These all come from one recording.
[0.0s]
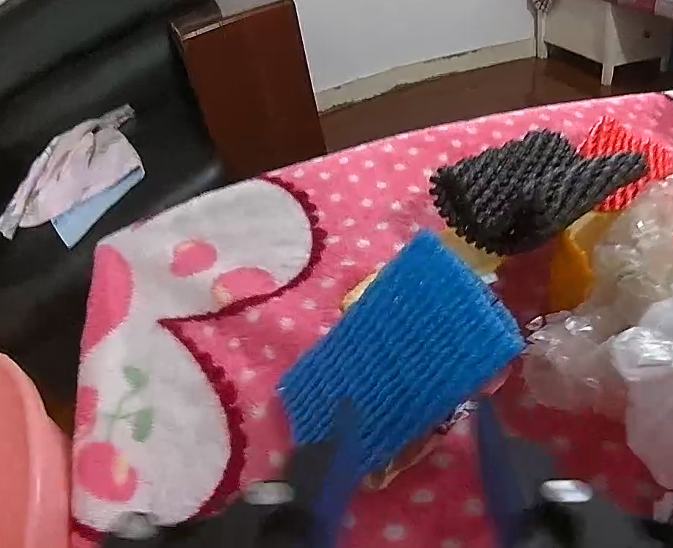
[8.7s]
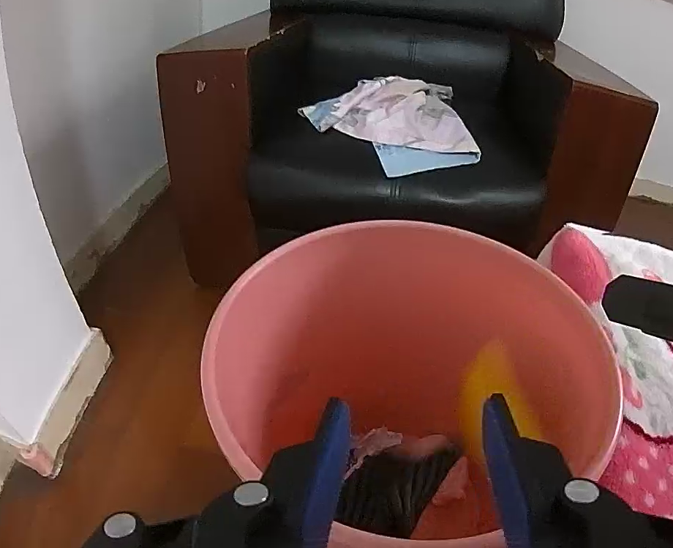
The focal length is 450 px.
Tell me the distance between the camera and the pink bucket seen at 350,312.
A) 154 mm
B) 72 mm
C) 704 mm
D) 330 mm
D

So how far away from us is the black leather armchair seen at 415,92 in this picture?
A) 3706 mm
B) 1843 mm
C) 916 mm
C

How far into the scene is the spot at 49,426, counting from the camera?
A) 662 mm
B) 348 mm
A

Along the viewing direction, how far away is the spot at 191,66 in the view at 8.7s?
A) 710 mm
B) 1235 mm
A

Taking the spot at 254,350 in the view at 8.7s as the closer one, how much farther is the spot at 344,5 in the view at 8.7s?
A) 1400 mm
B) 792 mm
B

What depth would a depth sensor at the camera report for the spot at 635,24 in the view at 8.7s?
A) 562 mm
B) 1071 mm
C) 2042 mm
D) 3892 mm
B

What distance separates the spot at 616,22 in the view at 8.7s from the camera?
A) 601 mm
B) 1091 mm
B

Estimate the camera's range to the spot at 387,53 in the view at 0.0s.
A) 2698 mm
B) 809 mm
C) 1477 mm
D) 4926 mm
C

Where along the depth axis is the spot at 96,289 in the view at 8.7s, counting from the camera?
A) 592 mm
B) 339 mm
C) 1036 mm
C

